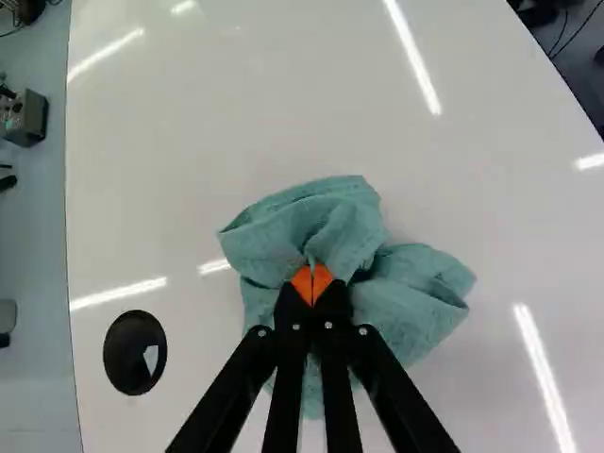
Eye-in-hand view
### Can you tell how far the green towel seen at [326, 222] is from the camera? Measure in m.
0.173 m from the camera.

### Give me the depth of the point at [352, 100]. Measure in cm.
About 24.0 cm.

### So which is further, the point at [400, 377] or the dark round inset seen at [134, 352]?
The dark round inset seen at [134, 352] is deeper.

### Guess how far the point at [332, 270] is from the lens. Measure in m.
Roughly 0.163 m.

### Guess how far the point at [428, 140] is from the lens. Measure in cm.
Roughly 21.7 cm from the viewpoint.

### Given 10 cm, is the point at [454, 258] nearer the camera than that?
no

